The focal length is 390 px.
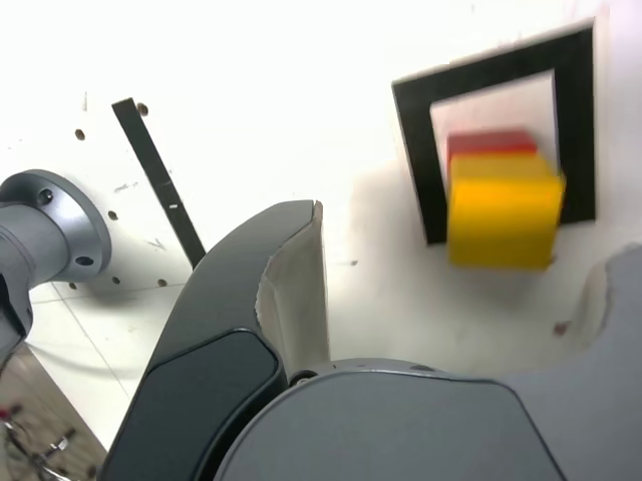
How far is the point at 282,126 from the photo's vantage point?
0.249 m

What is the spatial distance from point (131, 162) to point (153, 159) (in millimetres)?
21

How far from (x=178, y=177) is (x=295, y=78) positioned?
4.60 inches

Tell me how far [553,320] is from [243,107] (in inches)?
9.80

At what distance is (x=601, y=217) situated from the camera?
0.223 m

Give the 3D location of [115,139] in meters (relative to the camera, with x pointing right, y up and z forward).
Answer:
(-0.149, 0.075, 0.287)

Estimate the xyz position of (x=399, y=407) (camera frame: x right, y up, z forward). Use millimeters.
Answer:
(12, -24, 56)

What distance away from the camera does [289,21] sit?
21.9 cm

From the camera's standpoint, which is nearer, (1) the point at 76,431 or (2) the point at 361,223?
(2) the point at 361,223

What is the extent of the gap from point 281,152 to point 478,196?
140 millimetres

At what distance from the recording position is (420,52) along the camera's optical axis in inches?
8.23

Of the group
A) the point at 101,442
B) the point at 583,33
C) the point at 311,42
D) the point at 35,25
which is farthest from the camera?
the point at 101,442

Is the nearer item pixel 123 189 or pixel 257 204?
pixel 257 204

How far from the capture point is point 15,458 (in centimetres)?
225.2

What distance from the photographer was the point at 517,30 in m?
0.193

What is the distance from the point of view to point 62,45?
26.3cm

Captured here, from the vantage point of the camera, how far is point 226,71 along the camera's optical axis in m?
0.242

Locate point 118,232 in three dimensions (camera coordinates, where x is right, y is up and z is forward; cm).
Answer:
(-16.9, 0.7, 33.0)

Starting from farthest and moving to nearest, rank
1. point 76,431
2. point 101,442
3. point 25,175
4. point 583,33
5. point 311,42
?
point 76,431, point 101,442, point 25,175, point 311,42, point 583,33

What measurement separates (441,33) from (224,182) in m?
0.167

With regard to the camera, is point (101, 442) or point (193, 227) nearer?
point (193, 227)

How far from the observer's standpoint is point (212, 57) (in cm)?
24.0

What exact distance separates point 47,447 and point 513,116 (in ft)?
9.587
